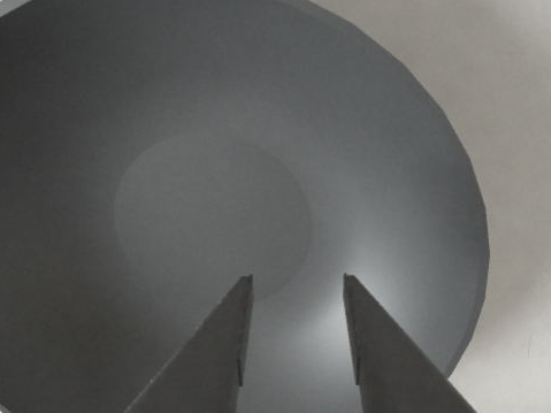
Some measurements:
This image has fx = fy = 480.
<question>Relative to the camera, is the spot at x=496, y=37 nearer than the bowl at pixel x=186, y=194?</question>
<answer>yes</answer>
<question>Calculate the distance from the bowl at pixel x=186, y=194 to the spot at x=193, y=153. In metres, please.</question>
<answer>0.018 metres</answer>
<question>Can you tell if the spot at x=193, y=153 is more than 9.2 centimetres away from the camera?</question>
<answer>yes</answer>
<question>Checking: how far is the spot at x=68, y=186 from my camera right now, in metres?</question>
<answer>0.189 metres</answer>
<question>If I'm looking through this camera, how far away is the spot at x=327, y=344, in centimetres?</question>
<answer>20.5 centimetres</answer>
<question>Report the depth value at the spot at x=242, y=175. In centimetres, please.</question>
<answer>18.6 centimetres</answer>
